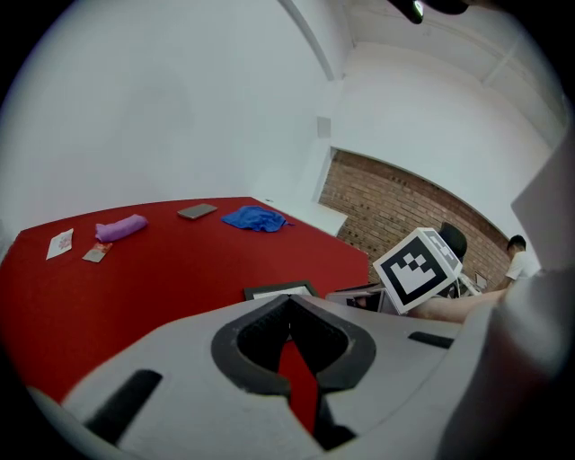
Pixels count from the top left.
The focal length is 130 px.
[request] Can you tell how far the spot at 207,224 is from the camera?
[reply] ~42.5 cm
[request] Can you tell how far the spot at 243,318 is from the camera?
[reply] ~6.8 cm
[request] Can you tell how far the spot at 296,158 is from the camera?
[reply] ~119.4 cm
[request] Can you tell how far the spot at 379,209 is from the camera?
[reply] ~139.1 cm
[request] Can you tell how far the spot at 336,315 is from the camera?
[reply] ~6.9 cm
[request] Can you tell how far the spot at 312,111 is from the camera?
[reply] ~105.6 cm
